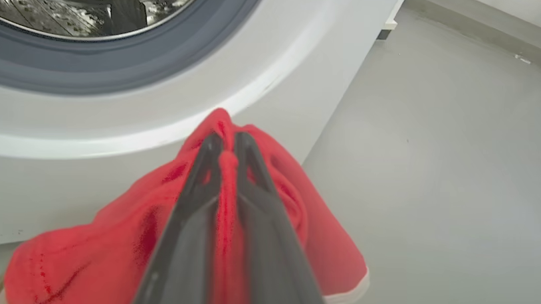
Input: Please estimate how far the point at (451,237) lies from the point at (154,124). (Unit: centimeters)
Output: Approximately 65.1 centimeters.
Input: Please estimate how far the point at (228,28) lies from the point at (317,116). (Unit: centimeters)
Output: Approximately 18.5 centimeters.
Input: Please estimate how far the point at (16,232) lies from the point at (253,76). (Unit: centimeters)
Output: Approximately 40.2 centimeters.
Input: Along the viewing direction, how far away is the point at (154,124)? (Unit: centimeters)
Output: The depth is 37.7 centimeters.
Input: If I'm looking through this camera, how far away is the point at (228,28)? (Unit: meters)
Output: The point at (228,28) sits about 0.310 meters away.
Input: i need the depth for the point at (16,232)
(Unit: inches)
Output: Roughly 17.1 inches.
